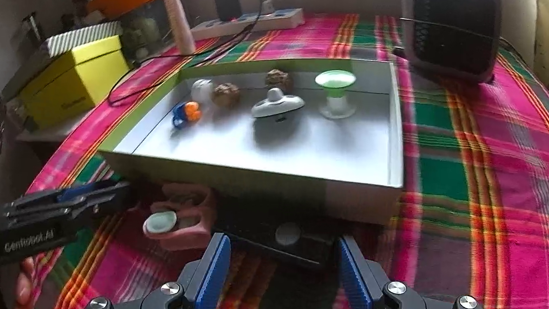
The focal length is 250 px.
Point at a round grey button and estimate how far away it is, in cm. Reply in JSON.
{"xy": [287, 234], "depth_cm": 12.5}
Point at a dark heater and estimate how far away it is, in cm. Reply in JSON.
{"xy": [452, 6], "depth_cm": 16.7}
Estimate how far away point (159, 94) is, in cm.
25.1
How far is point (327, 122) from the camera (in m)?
0.205
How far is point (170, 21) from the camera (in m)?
0.372
